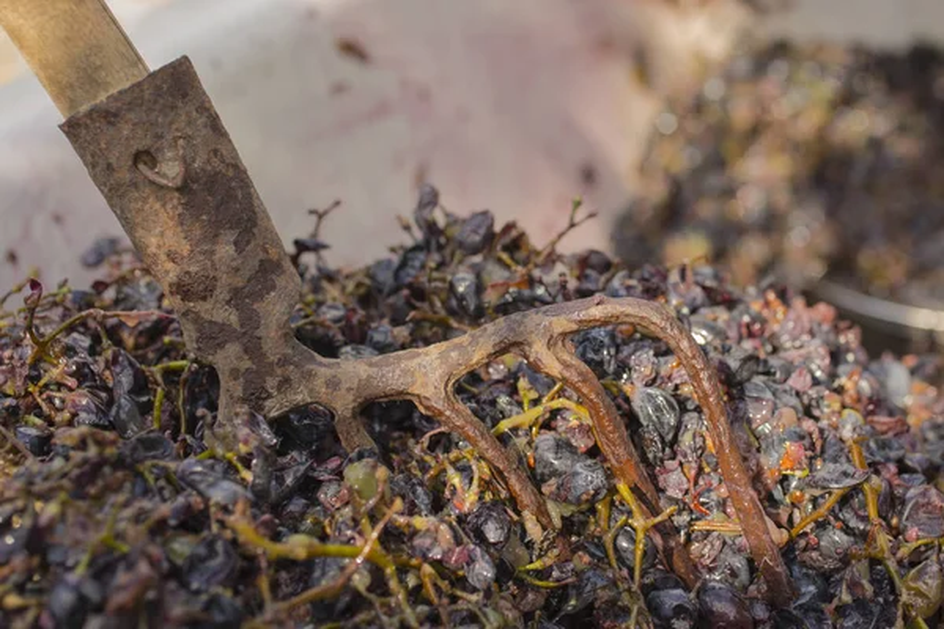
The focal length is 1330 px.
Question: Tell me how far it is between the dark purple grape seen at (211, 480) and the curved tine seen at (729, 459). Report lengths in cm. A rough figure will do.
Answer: That's roughly 13 cm.

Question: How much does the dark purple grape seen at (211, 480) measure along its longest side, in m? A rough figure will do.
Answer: Around 0.02 m, longest side.

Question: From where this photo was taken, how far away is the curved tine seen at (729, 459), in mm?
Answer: Approximately 348 mm.

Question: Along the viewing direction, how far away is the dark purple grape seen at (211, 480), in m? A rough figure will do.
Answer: Somewhere near 0.31 m.

